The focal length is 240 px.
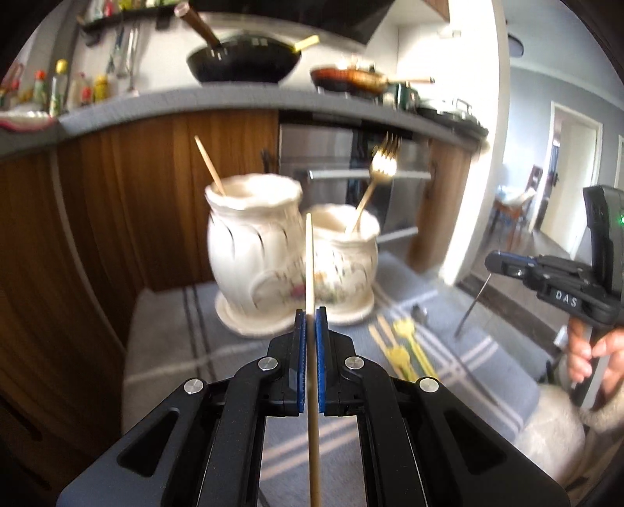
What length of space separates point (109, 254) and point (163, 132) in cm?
26.5

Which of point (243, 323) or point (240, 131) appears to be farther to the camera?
point (240, 131)

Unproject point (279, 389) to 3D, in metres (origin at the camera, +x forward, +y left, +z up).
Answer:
(0.068, 0.010, -0.042)

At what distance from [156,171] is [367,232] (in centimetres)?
38.7

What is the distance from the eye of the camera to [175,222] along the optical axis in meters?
0.422

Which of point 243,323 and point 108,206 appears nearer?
point 243,323

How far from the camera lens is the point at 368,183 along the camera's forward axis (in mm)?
656

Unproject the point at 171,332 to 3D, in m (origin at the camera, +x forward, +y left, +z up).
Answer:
(0.232, 0.162, -0.086)

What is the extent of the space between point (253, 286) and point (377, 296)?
190 mm

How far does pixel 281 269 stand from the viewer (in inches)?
7.87

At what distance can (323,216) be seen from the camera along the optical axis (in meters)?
0.262

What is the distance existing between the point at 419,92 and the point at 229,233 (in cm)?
142.2

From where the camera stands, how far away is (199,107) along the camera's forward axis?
32.2 centimetres

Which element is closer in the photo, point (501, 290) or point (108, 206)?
point (108, 206)

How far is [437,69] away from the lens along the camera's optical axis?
0.862 meters

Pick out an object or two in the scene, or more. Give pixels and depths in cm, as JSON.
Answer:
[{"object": "striped cloth", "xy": [168, 332], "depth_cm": 23.3}]

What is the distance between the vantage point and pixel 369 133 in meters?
0.573

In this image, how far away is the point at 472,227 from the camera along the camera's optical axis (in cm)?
104.4
